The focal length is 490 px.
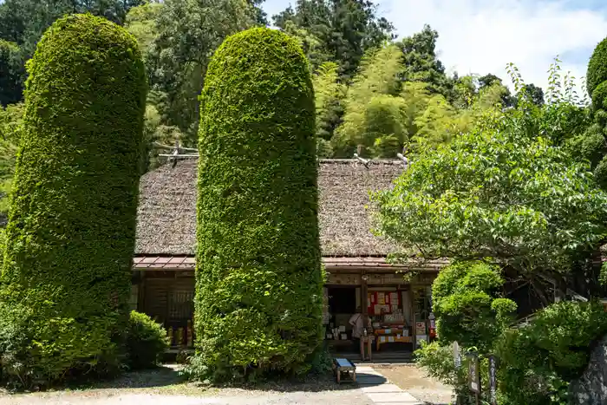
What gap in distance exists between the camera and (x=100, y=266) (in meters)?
9.52

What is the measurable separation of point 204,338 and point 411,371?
18.4ft

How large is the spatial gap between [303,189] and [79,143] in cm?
454

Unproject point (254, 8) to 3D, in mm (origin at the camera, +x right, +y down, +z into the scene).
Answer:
(-3158, -12521, 31734)

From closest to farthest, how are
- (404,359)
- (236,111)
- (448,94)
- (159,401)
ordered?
(159,401) → (236,111) → (404,359) → (448,94)

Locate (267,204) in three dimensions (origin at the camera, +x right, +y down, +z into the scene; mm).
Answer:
(-706, 34, 9656)

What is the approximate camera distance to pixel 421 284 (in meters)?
14.4

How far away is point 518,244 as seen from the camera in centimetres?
675

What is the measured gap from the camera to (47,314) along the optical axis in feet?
29.6

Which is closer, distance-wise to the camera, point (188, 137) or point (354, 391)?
point (354, 391)

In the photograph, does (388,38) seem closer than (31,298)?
No

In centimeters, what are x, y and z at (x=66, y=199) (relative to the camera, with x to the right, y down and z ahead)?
(-456, -5, 947)

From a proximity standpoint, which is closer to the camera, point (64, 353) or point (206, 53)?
point (64, 353)

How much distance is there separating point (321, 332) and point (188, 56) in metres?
21.2

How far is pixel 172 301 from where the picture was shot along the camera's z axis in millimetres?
14070

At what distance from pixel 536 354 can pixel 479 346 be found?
3.19 m

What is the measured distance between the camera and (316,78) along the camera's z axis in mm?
29234

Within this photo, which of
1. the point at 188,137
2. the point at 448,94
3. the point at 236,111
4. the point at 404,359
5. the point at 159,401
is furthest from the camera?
the point at 448,94

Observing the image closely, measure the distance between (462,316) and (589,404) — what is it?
12.5ft

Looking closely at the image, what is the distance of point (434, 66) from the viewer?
36562 mm

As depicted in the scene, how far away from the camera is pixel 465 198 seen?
23.5ft

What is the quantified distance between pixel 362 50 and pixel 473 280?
30.1 metres

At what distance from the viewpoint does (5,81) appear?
39031mm
